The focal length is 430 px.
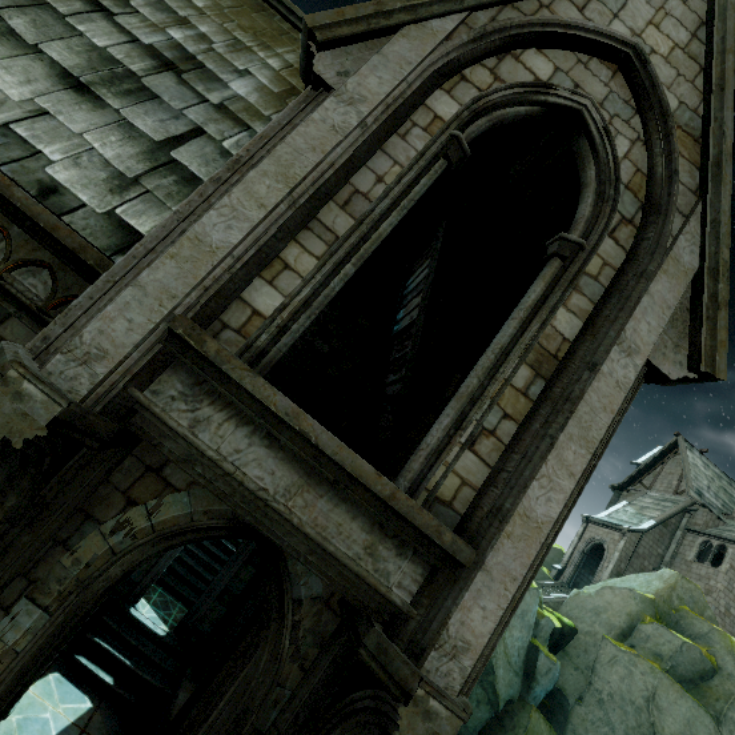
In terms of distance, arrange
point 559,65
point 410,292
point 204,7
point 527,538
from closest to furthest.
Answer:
point 527,538 < point 559,65 < point 204,7 < point 410,292

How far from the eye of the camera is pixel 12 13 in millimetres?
5100

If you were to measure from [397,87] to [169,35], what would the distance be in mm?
4547

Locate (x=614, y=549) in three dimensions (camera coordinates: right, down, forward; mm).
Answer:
(17817, 13017, 31450)

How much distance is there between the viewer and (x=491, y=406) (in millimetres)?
4074

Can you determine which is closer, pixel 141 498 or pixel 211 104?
pixel 141 498

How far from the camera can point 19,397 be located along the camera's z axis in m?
2.99

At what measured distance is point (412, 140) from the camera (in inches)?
169

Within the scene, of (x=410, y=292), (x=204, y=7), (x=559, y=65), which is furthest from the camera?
(x=410, y=292)

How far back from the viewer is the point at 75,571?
13.8 feet

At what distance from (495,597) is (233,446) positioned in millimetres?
2506

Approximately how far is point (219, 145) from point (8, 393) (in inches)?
166

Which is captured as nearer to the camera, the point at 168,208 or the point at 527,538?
the point at 527,538

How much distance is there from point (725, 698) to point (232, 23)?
27308 mm

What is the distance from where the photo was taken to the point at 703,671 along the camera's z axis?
60.1 feet

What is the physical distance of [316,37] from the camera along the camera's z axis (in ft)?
13.0

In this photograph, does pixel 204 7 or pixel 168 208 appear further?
pixel 204 7

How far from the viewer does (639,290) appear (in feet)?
14.4

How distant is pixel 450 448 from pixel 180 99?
5885 mm

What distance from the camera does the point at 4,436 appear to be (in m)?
2.96

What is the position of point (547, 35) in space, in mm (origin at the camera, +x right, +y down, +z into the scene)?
(2105, -3883, 4758)

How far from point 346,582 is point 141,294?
294cm

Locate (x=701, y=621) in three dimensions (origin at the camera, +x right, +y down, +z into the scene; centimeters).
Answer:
(1533, 1159, 2020)
